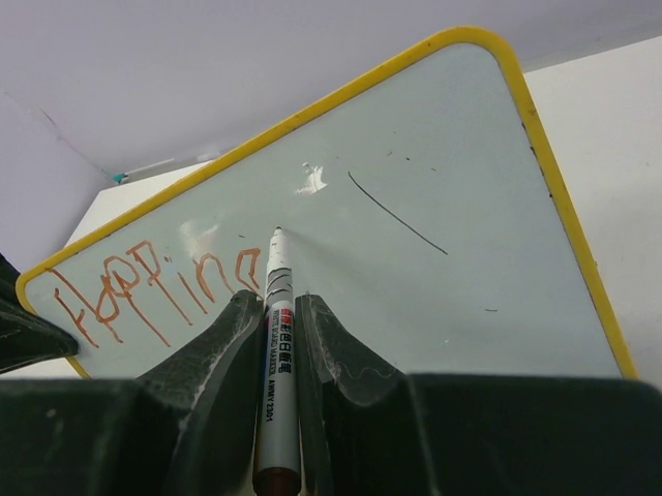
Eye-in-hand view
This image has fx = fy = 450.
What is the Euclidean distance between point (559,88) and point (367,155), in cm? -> 31.2 cm
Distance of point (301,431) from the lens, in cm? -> 9.1 cm
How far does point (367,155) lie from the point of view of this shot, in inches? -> 7.4 in
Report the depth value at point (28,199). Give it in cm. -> 81.3 cm
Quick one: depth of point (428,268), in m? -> 0.204 m
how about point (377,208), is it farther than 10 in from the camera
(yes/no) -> no
